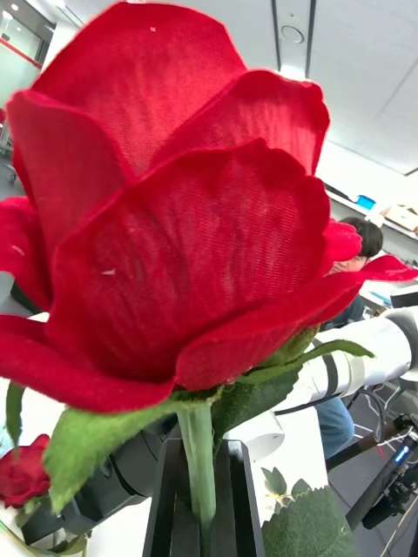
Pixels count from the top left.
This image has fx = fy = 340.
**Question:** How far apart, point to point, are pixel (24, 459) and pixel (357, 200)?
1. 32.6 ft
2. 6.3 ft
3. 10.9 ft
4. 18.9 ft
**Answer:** 4

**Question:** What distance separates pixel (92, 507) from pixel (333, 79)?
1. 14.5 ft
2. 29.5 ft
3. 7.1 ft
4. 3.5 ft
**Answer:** 1

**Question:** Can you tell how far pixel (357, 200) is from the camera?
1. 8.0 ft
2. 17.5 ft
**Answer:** 2

